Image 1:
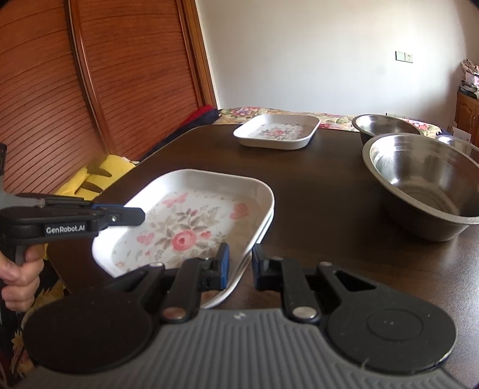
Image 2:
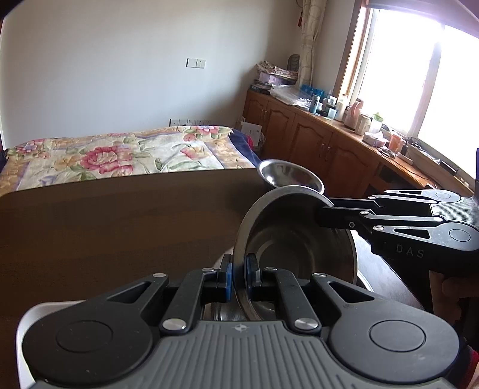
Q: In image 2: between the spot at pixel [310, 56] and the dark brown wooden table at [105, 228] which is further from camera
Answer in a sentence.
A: The spot at pixel [310, 56] is further.
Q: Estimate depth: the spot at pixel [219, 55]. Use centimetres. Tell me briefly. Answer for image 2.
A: About 171.8 cm.
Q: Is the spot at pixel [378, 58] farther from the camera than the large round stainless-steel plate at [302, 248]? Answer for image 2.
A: yes
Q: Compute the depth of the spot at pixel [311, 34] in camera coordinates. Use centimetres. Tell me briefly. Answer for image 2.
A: Depth: 151.4 cm.
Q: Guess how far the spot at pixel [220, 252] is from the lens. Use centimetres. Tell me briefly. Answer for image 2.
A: Close to 28.3 cm.
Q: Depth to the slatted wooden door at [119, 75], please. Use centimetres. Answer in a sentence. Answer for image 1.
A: The slatted wooden door at [119, 75] sits about 77.0 cm away.
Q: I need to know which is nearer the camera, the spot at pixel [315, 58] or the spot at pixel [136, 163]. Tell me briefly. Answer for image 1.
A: Closer: the spot at pixel [136, 163]
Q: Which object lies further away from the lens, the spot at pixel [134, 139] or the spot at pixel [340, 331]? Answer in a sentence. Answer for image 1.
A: The spot at pixel [134, 139] is the farther one.
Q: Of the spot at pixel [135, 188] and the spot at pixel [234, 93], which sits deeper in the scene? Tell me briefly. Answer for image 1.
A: Farther: the spot at pixel [234, 93]
